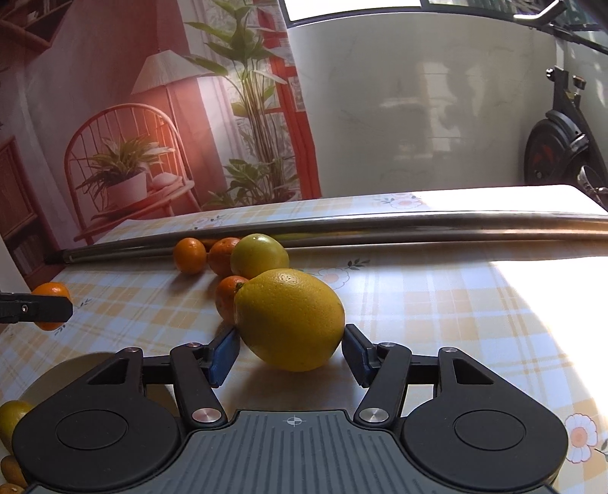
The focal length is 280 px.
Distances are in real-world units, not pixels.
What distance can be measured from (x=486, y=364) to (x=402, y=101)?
124.1cm

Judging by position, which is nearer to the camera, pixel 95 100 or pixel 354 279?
pixel 354 279

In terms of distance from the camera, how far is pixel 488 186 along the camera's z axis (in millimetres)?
1099

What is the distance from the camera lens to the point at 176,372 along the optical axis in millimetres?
78

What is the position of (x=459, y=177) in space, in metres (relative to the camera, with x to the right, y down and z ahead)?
(0.799, -0.421, 1.139)

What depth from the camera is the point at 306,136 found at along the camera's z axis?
40.79 inches

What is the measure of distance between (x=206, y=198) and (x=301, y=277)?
915 mm

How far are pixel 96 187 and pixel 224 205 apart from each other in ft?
1.55

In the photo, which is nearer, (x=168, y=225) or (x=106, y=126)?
(x=168, y=225)

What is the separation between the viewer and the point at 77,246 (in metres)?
0.77

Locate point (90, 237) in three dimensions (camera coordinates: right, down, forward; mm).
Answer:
(-682, -99, 793)

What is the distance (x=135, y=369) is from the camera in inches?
2.87

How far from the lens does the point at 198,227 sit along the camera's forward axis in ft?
1.33

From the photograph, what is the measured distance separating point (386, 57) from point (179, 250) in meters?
1.21

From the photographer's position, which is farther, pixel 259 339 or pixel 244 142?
pixel 244 142

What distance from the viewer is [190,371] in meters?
0.08

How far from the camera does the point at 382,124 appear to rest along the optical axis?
1110mm

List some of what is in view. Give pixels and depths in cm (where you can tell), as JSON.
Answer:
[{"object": "orange", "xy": [11, 471]}, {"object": "large yellow lemon", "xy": [289, 319], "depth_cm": 12.4}, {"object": "yellow fruit", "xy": [11, 418]}]
